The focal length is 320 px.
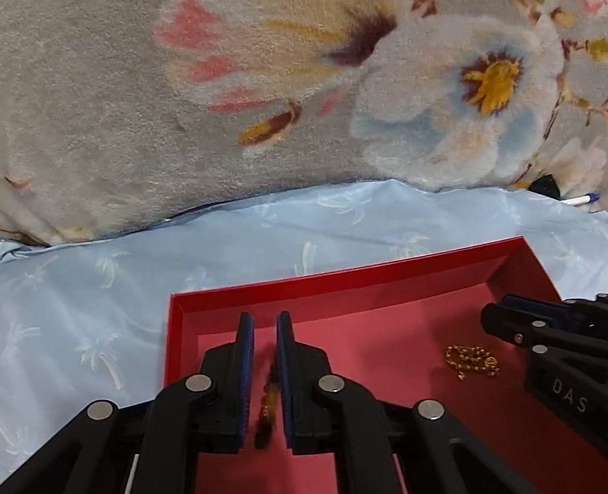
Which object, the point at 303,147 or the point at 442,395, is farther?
the point at 303,147

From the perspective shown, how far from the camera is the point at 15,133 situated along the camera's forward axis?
0.605 ft

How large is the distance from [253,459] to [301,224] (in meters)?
0.189

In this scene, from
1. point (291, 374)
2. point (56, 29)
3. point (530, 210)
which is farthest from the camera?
point (530, 210)

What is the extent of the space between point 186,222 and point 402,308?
0.677 ft

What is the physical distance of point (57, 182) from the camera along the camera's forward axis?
23.6 centimetres

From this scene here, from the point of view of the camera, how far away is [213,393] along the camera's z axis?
72 mm

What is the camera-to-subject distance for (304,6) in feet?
0.543

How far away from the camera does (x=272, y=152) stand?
0.861 ft

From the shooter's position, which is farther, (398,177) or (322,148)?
(398,177)

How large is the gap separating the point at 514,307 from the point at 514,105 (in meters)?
0.195

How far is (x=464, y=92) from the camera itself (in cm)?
22.5

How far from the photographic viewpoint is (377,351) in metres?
0.198

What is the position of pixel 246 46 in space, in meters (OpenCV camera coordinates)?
(-0.035, -0.135, 0.184)

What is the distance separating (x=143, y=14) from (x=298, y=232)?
20.6 cm

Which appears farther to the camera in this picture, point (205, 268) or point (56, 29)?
point (205, 268)

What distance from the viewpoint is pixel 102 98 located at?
0.627 ft

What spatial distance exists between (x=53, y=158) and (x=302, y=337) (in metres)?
0.262

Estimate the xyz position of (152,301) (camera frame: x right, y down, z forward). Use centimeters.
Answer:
(-11.8, 4.4, 23.2)

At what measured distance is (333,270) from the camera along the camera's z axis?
23.7 cm

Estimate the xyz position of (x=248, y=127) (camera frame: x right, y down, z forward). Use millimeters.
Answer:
(-42, -94, 239)

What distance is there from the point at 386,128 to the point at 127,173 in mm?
231

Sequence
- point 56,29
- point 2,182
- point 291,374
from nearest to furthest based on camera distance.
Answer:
point 291,374 < point 56,29 < point 2,182
